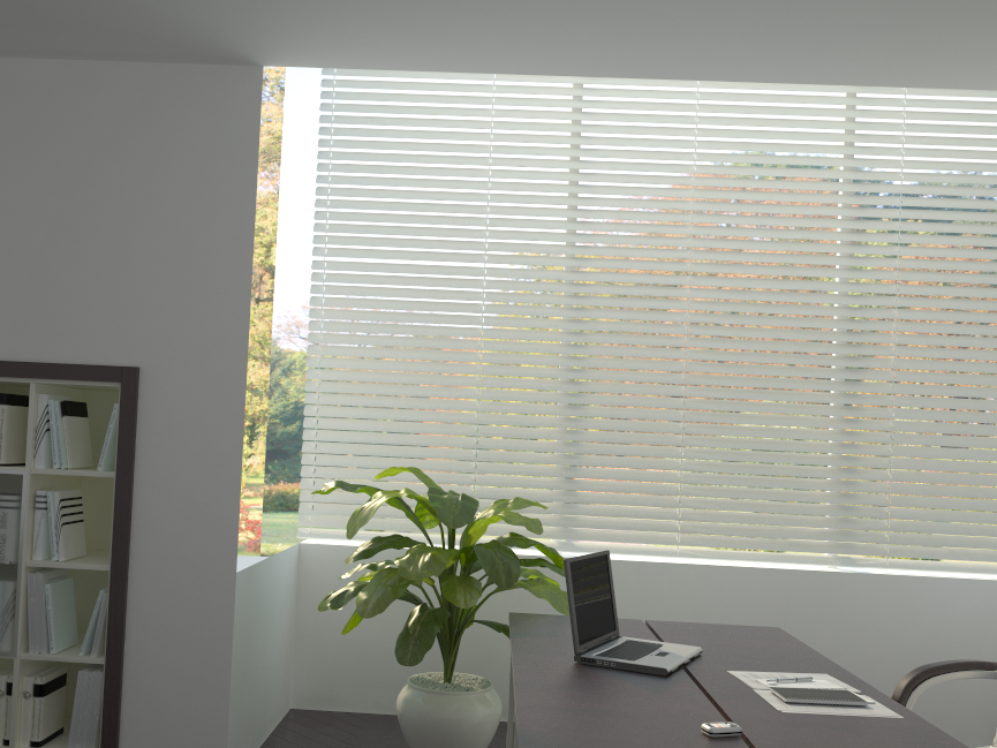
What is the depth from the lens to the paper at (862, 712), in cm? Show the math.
Opposite edges: (769, 701), (887, 707)
Physical span parallel to the image plane ≈ 29.4 cm
Span in pixels = √((887 - 769)² + (707 - 701)²) = 118 px
Focal length ≈ 1020 px
Depth = focal length · physical span / span in pixels = 1020 · 29.4 / 118 = 254.1 cm
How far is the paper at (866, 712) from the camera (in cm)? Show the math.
Opposite edges: (753, 689), (902, 717)
Physical span parallel to the image plane ≈ 37.8 cm
Span in pixels = √((902 - 753)² + (717 - 689)²) = 152 px
Depth = focal length · physical span / span in pixels = 1020 · 37.8 / 152 = 253.7 cm
